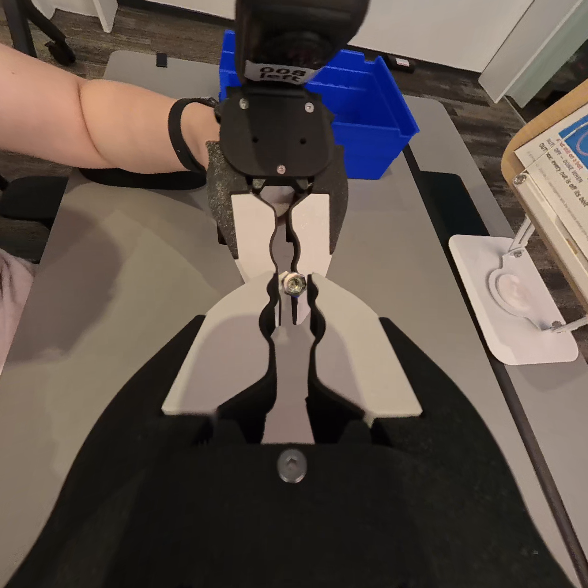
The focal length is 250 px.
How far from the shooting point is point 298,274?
0.470ft

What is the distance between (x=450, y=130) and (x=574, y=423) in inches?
24.62

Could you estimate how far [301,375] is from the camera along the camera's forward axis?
0.296 m

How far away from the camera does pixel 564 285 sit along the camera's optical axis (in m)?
1.517

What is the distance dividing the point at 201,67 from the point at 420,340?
0.672 m

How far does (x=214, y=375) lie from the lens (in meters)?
0.071

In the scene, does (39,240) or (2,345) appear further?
(39,240)

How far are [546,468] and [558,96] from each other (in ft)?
13.124

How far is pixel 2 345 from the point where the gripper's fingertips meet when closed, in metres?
0.340

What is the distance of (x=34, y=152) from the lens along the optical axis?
28.4cm

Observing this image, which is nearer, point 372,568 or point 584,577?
point 372,568

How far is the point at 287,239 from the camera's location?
195 millimetres

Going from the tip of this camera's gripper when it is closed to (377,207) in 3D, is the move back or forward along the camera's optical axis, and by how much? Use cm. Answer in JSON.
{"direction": "forward", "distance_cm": 29.7}

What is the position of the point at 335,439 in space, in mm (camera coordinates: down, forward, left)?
(161, 273, -46)

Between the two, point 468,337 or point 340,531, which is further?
point 468,337

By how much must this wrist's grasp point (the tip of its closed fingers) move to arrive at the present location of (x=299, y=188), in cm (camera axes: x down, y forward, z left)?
(-6.1, 2.3, -0.4)

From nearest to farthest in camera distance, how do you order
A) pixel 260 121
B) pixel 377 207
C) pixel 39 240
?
pixel 260 121, pixel 377 207, pixel 39 240

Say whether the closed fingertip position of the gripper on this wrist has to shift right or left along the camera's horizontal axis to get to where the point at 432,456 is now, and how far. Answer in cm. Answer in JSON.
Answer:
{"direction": "right", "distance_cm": 3.1}

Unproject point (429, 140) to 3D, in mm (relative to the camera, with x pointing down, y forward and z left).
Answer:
(-347, 558, -306)

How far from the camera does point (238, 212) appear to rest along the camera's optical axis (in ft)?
0.516

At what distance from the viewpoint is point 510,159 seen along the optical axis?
328mm

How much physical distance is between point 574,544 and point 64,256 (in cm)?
68.0

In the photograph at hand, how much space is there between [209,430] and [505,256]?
548 mm

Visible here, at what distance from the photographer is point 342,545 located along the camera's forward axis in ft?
0.129

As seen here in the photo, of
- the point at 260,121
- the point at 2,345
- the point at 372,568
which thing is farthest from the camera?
the point at 2,345

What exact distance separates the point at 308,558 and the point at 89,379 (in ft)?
1.011

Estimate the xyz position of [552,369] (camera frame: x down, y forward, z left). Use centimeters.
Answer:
(11.3, 36.7, -38.5)
